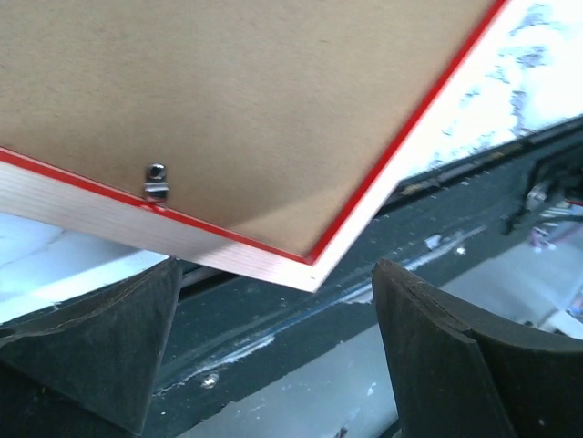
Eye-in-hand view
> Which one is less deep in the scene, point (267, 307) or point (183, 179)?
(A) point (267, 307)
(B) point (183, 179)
(B) point (183, 179)
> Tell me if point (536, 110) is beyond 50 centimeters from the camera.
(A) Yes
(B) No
(B) No
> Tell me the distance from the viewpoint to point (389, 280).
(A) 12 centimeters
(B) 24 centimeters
(A) 12 centimeters
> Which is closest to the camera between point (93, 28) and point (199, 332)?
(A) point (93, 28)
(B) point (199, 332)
(A) point (93, 28)
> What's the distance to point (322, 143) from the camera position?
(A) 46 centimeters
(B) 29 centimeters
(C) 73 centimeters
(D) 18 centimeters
(D) 18 centimeters
